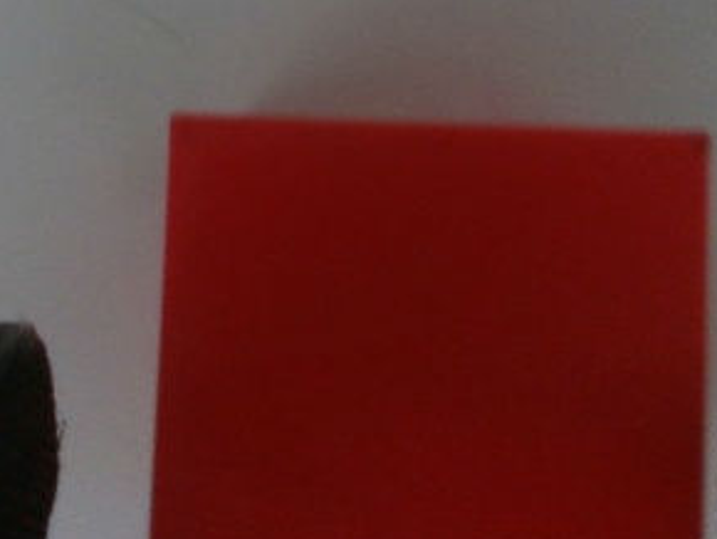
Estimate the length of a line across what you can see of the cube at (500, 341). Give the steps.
Physical span ≈ 5.2 cm
Edges: (161, 332), (705, 348)
Span in the image = sqrt((705 - 161)^2 + (348 - 332)^2) = 544 px
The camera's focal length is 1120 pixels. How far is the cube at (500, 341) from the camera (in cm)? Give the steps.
Depth = focal length * physical span / span in the image = 1120 * 5.2 / 544 = 10.7 cm
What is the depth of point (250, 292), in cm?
10.7
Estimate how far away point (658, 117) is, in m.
0.157
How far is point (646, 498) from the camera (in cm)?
10.6
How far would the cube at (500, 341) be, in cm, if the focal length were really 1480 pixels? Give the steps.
Depth = focal length * physical span / span in the image = 1480 * 5.2 / 544 = 14.1 cm
